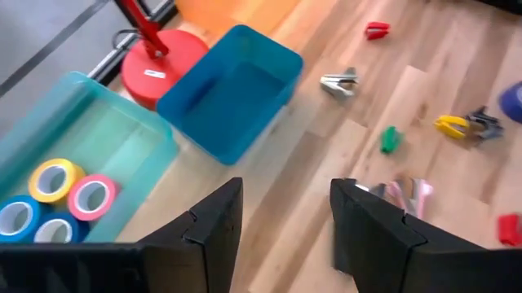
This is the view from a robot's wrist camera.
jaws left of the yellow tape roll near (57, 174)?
no

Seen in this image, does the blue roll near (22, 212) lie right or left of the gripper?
left

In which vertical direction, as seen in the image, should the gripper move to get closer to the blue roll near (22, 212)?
down

